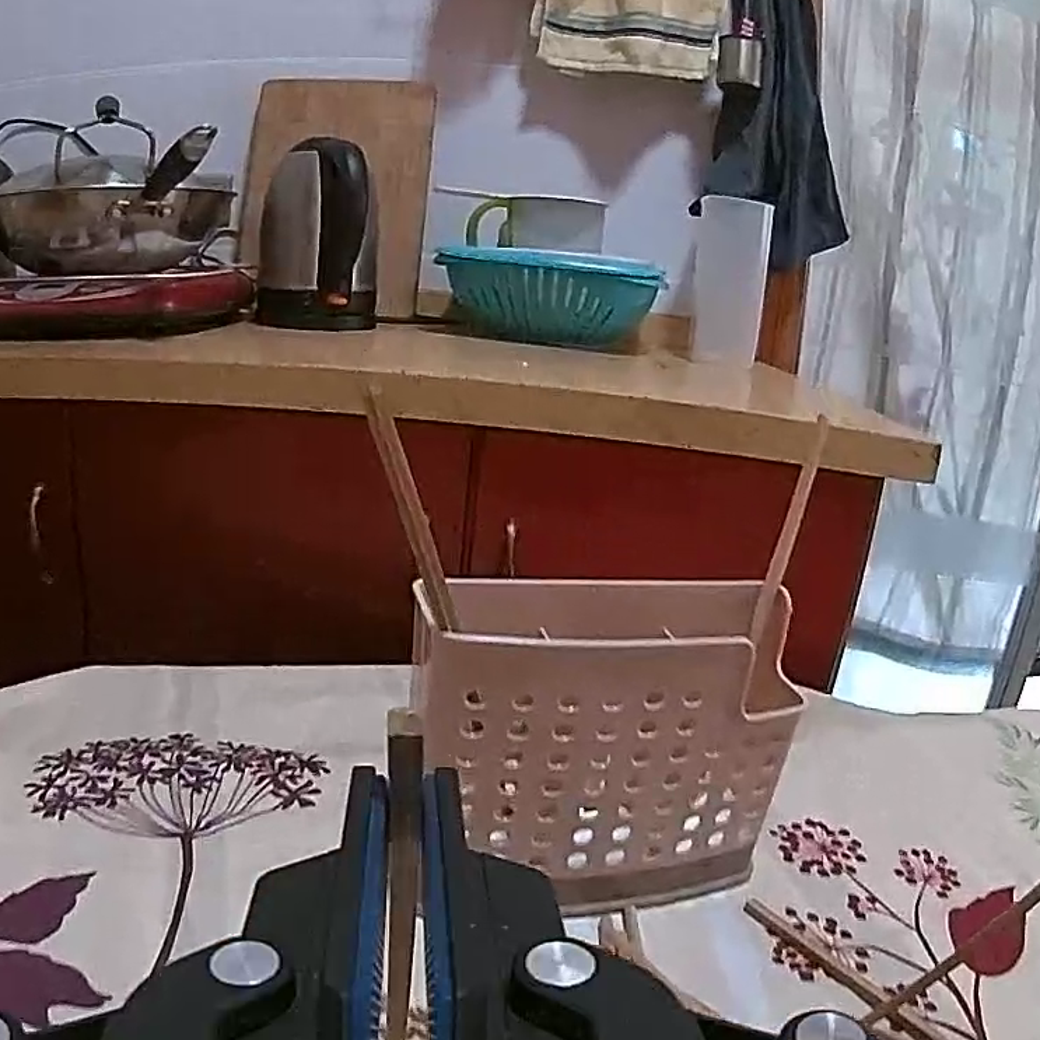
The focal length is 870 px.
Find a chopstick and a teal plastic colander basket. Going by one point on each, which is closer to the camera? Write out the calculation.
Chopstick: pixel (791, 934), depth: about 36.3 cm
Teal plastic colander basket: pixel (526, 296), depth: about 93.4 cm
Depths: 36.3 < 93.4
Answer: chopstick
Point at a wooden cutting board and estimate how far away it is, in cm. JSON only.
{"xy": [378, 112], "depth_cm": 107.0}
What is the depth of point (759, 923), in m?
0.373
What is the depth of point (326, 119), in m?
1.076
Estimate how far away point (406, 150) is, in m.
1.078
